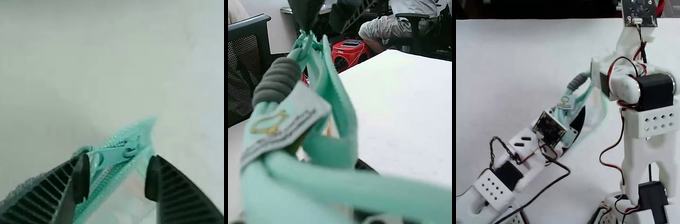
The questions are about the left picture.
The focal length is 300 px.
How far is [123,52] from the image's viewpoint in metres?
0.39

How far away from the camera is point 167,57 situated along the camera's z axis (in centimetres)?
38.5

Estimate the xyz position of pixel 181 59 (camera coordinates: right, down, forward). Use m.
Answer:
(0.087, -0.067, 0.383)

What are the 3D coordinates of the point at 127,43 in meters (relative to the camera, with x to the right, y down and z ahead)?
(0.020, -0.089, 0.395)

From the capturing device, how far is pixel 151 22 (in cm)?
40.1

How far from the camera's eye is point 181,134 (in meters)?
0.36

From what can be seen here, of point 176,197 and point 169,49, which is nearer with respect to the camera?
point 176,197

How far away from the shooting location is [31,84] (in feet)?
1.27

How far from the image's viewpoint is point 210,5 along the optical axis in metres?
0.40

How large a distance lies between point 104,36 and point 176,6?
104 mm

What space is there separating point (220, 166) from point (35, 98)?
238mm

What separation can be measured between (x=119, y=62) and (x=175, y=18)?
96mm

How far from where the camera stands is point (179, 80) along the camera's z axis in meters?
0.38

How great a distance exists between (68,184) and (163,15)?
33.8 centimetres

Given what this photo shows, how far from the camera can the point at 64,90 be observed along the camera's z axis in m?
0.38

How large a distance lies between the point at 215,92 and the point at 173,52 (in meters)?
0.07

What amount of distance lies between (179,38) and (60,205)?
13.14 inches

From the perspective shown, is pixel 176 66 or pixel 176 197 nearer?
pixel 176 197

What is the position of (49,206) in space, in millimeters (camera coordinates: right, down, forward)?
(-21, 32, 100)

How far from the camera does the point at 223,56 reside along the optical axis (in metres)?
0.38

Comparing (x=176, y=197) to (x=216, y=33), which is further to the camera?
(x=216, y=33)
